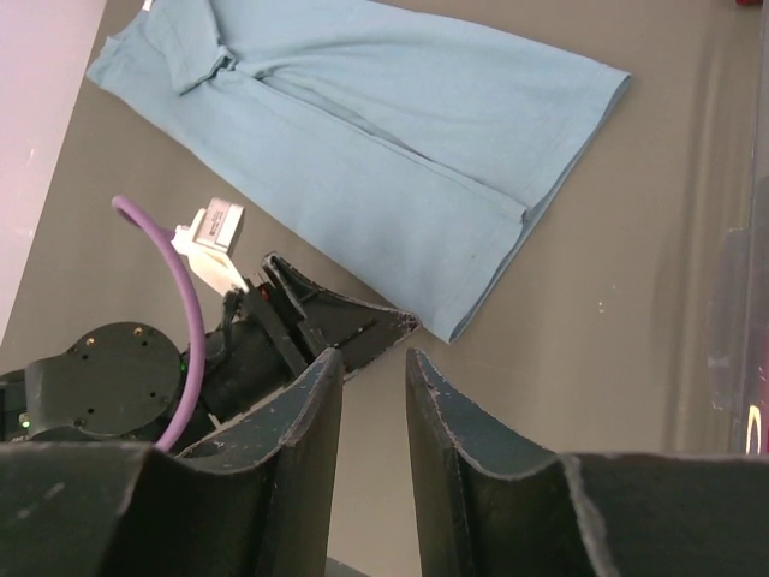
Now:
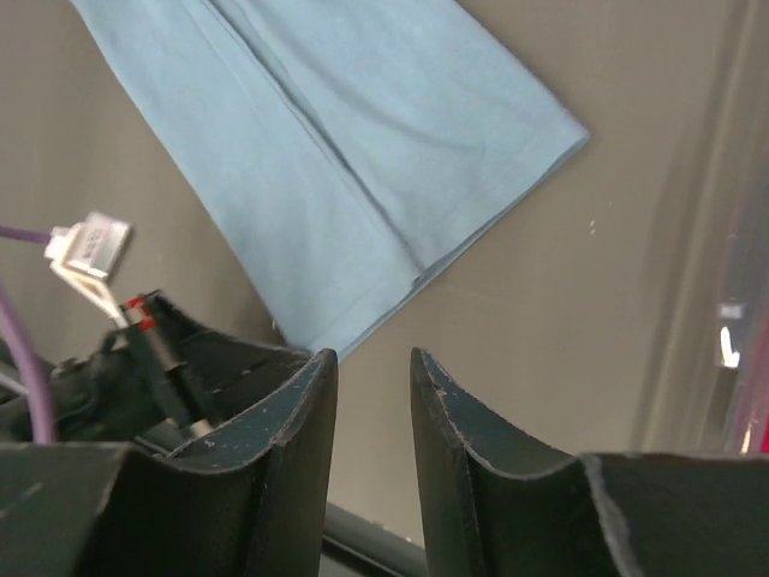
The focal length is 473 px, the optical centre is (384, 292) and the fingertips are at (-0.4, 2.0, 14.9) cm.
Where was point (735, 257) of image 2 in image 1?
[716, 317]
